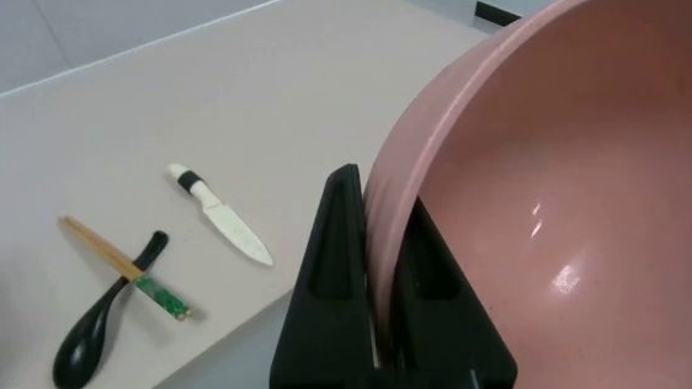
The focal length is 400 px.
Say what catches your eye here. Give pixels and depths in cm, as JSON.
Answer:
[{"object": "black spoon", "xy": [83, 350], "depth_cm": 33.8}, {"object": "chopstick", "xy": [102, 245], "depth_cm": 42.5}, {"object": "white knife", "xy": [221, 214], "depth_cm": 45.6}, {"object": "bowl", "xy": [587, 188], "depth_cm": 16.1}]

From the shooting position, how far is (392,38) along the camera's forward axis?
2.515 ft

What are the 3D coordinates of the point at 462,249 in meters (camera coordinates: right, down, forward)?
(0.044, 0.021, 0.154)

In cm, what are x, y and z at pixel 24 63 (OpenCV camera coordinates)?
(-52.6, -21.4, 64.3)

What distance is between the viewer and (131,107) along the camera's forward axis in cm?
62.9

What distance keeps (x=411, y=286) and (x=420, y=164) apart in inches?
0.99

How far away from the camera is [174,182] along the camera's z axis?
20.00 inches

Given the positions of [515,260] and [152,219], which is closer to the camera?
[515,260]

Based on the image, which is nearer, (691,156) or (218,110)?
(691,156)

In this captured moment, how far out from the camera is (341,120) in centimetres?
59.0

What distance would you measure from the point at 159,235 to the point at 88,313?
0.11 metres

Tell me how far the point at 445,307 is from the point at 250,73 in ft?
2.24

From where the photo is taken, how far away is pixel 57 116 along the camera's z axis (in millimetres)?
618

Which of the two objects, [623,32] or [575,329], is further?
[575,329]

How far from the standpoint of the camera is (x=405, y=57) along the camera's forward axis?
0.72m

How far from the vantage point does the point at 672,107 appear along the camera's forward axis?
0.453ft

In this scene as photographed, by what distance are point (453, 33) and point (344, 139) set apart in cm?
37.4

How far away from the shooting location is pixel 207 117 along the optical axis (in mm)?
605
